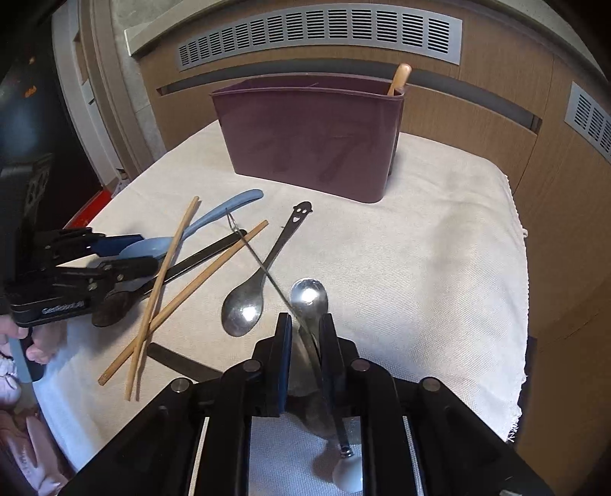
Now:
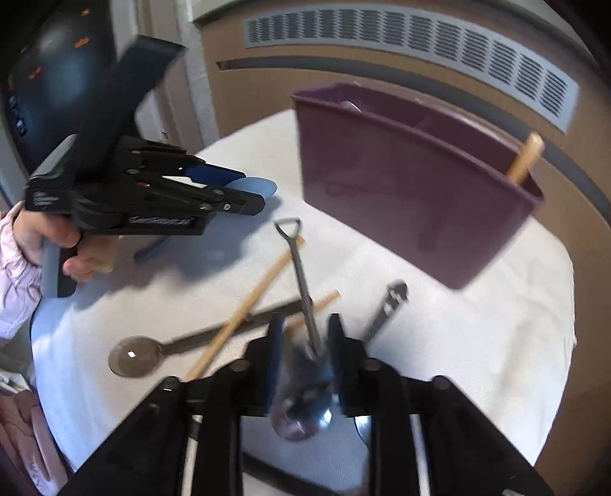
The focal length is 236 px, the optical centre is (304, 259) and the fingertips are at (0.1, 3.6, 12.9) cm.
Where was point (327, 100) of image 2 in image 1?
[238, 89]
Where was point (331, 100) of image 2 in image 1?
[241, 88]
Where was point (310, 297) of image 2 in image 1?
[243, 229]
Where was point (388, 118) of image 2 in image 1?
[285, 86]
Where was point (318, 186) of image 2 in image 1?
[243, 157]
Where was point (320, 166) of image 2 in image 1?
[240, 140]
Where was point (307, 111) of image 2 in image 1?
[223, 100]
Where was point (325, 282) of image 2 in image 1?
[254, 217]
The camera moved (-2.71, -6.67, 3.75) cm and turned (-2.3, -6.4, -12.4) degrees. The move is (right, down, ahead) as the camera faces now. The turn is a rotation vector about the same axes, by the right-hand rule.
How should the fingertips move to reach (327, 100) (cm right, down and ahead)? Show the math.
Match in image 1: (238, 89)
Lens distortion: too large to triangulate
Depth: about 16.7 cm
Right of the camera: about 2.0 cm
Down from the camera: about -13.5 cm
Offset = (right, down, depth) - fingertips = (2.0, -13.5, 16.7) - (0.1, 3.6, 12.9) = (1.9, -17.1, 3.8) cm
Is that point where the fingertips would close? no
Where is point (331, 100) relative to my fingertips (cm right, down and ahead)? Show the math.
Match in image 1: (241, 88)
Lens distortion: too large to triangulate
Depth: about 17.0 cm
Right of the camera: about 2.4 cm
Down from the camera: about -13.7 cm
Offset = (right, down, depth) - fingertips = (2.4, -13.7, 17.0) - (0.1, 3.6, 12.9) = (2.3, -17.3, 4.1) cm
Is that point where the fingertips would close? no
